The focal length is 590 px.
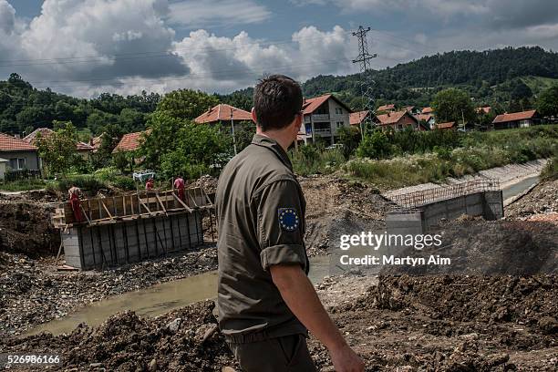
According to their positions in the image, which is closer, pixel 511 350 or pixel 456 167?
pixel 511 350

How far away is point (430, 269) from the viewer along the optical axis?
39.3 ft

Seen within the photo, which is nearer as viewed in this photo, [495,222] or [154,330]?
[154,330]

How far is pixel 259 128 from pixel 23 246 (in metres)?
24.0

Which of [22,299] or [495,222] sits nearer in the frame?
[495,222]

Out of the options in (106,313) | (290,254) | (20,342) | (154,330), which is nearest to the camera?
(290,254)

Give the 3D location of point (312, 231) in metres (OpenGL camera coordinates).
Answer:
(1.56, -2.12, -27.78)

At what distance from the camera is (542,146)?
5922cm

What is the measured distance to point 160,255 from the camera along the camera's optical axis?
26.0 metres

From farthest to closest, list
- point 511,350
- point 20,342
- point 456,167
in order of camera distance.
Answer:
point 456,167 → point 20,342 → point 511,350

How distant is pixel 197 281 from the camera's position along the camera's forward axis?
71.9ft

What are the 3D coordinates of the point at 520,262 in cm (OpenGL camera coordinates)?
(435, -137, -1066)

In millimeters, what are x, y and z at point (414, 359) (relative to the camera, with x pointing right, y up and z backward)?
(1544, -1981, -6742)

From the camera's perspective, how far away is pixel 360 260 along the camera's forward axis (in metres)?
17.3

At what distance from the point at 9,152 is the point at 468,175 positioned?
1376 inches

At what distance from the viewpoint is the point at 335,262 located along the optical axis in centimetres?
1973

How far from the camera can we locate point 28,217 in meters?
26.0

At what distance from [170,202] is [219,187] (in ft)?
80.0

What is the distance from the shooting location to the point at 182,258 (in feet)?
81.1

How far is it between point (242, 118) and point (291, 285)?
206ft

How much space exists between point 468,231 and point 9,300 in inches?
539

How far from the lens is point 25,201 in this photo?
95.8 feet

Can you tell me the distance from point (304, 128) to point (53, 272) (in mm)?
54231
